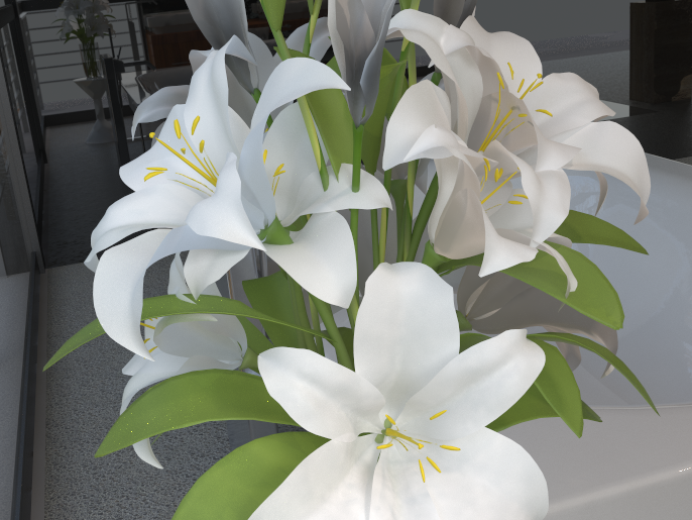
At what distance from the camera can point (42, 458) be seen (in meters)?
2.32

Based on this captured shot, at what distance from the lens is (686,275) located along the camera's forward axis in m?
2.28

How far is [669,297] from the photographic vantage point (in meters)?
2.32

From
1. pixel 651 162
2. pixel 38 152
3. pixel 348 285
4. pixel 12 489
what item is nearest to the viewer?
pixel 348 285

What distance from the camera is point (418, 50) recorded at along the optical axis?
13.6 ft

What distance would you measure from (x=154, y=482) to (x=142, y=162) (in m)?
1.67

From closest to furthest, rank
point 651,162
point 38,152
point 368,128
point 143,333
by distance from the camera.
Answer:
point 368,128, point 651,162, point 143,333, point 38,152

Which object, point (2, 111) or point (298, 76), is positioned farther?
point (2, 111)

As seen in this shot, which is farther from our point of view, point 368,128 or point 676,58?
point 676,58

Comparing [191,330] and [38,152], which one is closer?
[191,330]

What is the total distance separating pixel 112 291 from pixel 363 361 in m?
0.16

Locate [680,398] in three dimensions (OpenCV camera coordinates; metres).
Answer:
(0.81, 0.33, 2.16)

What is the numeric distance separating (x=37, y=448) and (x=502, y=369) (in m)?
2.07

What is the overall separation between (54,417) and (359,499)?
2.15m

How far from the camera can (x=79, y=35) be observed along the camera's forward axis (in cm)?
368

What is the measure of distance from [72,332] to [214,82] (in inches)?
107

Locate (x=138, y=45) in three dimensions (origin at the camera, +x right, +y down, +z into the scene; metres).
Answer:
(-0.87, -0.90, 3.76)

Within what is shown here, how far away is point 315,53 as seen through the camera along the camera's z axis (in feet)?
2.60

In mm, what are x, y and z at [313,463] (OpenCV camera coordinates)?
(-20, 125, 552)

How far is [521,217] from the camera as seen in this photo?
2.12ft

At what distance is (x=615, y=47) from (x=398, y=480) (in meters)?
4.23

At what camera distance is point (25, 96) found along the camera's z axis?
3.68 m

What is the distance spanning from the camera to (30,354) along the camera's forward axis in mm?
2772
